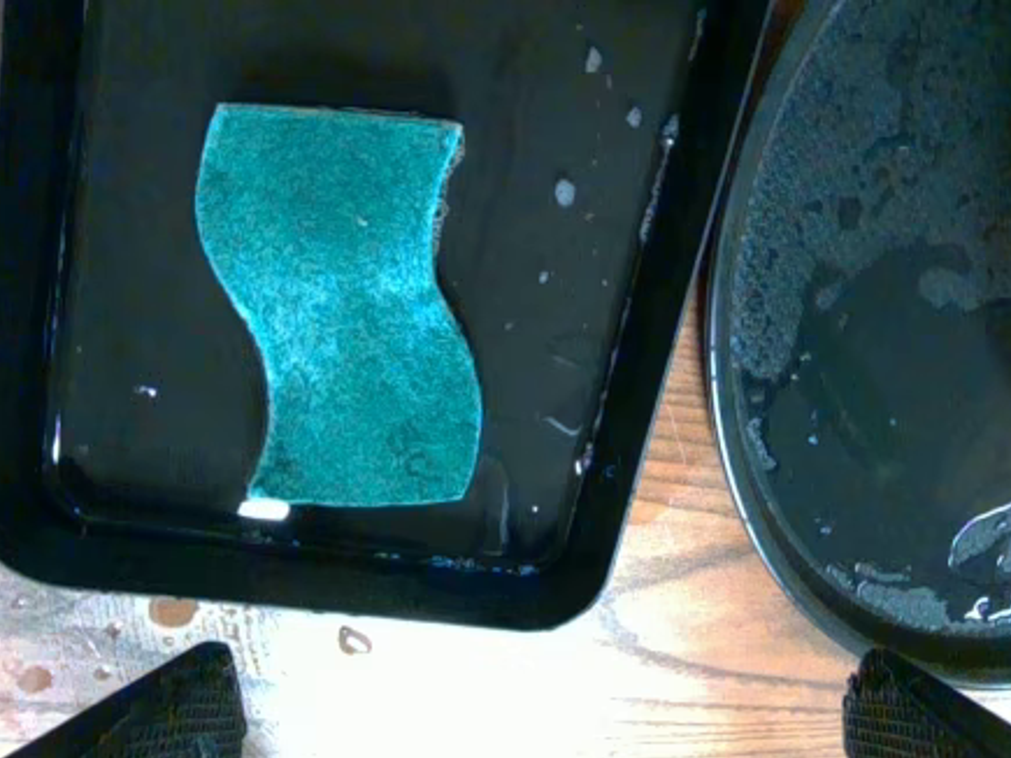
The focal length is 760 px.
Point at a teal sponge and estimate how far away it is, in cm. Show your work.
Location: (342, 315)
Opposite edges: (325, 110), (353, 506)
Apparent size = sqrt((353 - 325)^2 + (506 - 110)^2) = 397 px
Actual size: about 12.7 cm
Depth = focal length * actual size / apparent size = 760 * 12.7 / 397 = 24.3 cm
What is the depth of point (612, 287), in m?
0.265
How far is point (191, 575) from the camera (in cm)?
23.1
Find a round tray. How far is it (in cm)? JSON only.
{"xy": [912, 349], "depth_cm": 30.2}
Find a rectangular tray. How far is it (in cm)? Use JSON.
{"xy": [29, 466], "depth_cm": 22.4}
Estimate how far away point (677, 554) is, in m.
0.308
